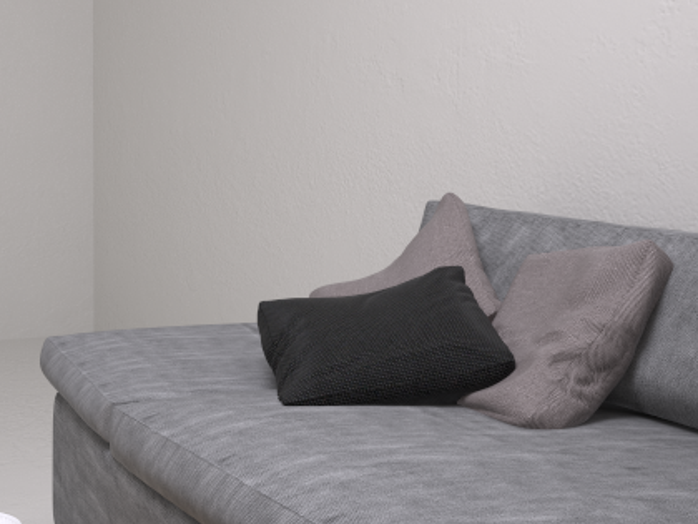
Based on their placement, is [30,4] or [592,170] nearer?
[592,170]

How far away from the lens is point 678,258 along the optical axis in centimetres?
250

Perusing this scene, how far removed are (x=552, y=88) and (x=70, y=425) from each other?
133cm

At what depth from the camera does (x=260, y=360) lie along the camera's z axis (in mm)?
2886

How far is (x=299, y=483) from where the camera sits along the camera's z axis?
2060 mm

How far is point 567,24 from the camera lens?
10.8ft

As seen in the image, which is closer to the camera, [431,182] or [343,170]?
[431,182]

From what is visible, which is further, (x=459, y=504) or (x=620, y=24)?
(x=620, y=24)

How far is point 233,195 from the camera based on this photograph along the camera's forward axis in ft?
16.4

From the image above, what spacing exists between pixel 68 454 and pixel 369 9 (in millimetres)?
1753

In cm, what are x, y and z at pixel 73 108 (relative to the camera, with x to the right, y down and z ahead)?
(-119, -66, 627)

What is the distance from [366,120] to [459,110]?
487mm

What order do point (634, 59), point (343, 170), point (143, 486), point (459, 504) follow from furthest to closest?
point (343, 170), point (634, 59), point (143, 486), point (459, 504)

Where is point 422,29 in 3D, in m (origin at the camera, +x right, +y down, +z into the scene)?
(0.19, -0.61, 3.84)

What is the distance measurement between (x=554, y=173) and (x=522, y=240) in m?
0.49

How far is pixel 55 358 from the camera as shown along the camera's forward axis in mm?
2894

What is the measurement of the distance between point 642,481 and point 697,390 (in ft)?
1.12

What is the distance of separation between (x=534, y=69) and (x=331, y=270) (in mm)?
1166

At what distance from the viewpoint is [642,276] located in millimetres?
2473

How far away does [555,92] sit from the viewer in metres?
3.34

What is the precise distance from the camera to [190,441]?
234 centimetres

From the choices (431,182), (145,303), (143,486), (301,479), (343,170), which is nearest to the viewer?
(301,479)

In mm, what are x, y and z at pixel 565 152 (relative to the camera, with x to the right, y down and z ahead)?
(484, -247, 3319)
